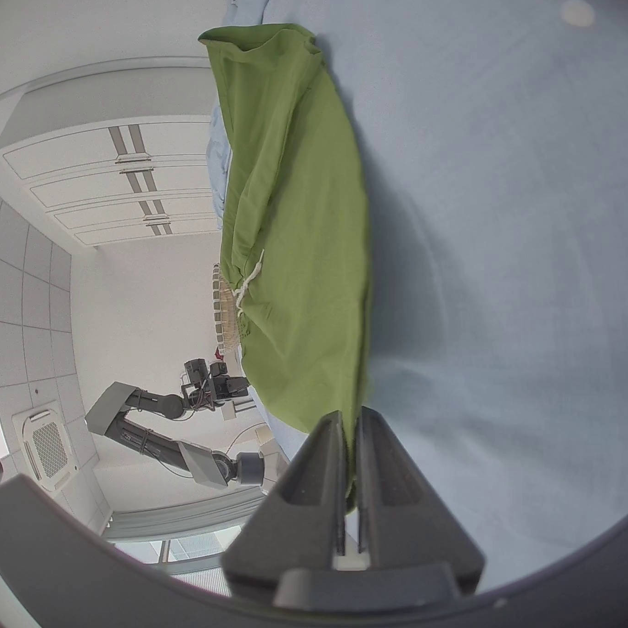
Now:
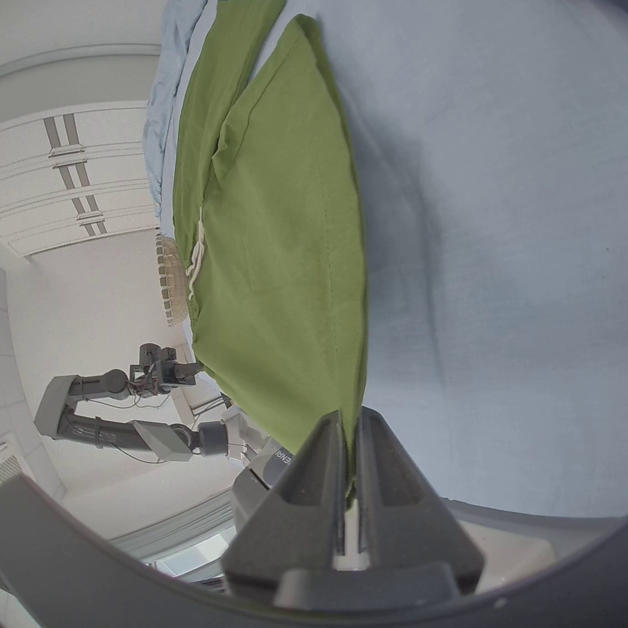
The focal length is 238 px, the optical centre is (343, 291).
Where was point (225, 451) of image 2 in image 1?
[260, 483]
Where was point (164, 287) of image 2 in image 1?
[218, 322]
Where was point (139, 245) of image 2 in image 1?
[203, 247]
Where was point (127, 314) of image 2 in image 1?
[186, 309]
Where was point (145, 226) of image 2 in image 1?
[210, 230]
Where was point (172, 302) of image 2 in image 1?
[224, 335]
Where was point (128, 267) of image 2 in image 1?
[191, 266]
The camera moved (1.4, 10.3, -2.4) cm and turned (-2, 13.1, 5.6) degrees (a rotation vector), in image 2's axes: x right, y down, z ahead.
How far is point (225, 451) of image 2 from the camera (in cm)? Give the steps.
In image 1: (260, 483)
Lens distortion: too large to triangulate
Estimated depth ≈ 44.7 cm
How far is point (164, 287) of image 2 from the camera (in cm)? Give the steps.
In image 1: (218, 322)
Lens distortion: too large to triangulate
Estimated depth ≈ 48.2 cm
